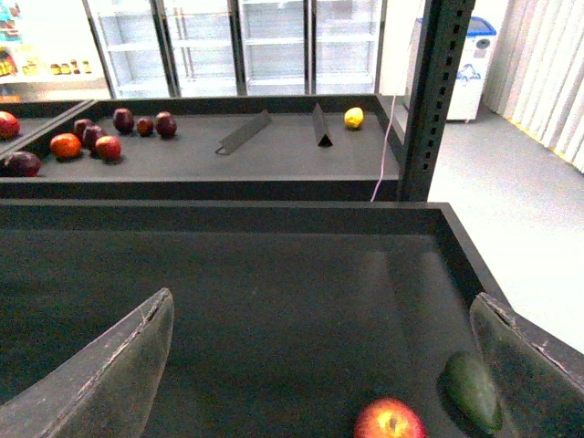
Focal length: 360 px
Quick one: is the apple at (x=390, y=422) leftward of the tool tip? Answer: No.
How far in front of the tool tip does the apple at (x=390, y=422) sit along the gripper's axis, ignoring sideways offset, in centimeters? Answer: 16 cm.
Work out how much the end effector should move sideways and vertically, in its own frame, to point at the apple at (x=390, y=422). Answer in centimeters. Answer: 10 cm to the right / 33 cm down.
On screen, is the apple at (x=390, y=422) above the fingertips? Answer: No.
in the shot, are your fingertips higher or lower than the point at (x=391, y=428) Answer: Higher.
